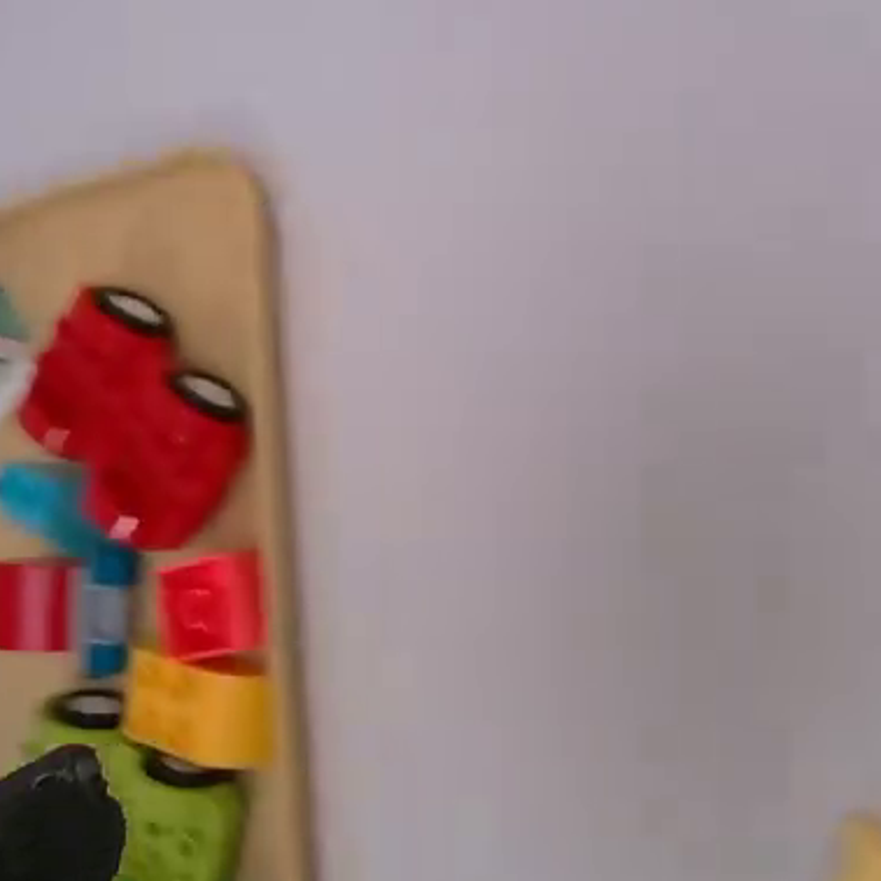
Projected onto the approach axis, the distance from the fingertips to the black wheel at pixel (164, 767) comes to 16.5 centimeters.
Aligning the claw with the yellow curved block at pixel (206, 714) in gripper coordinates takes 11.3 centimeters left and 12.9 centimeters down.
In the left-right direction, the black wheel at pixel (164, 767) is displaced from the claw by 13.3 centimeters left.
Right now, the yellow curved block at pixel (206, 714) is 23.6 centimeters from the gripper tips.
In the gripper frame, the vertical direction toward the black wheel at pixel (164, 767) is down.
